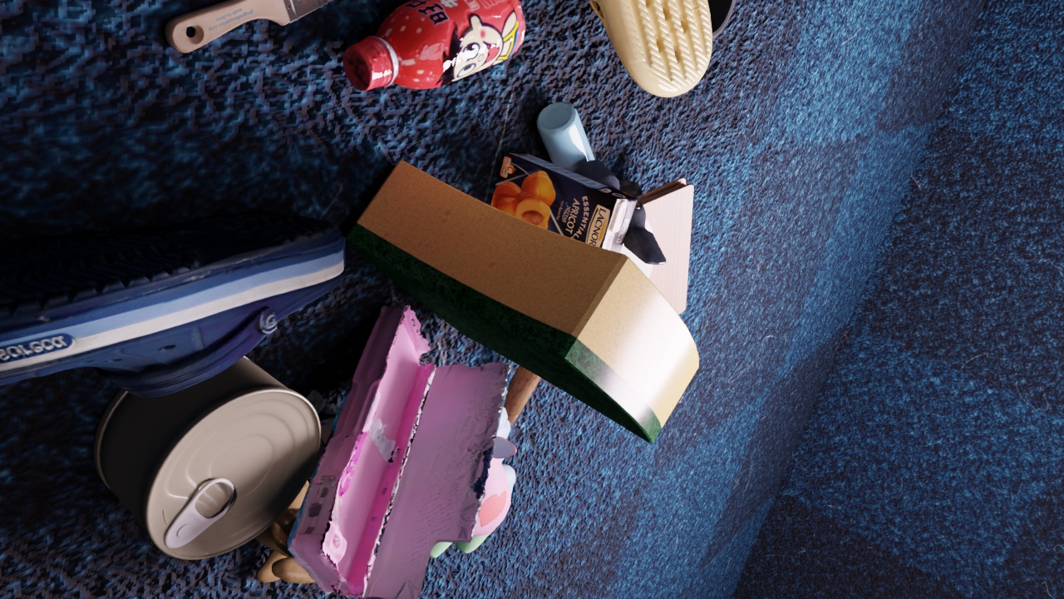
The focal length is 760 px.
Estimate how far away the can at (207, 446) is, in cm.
52.4
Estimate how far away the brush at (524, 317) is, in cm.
59.8
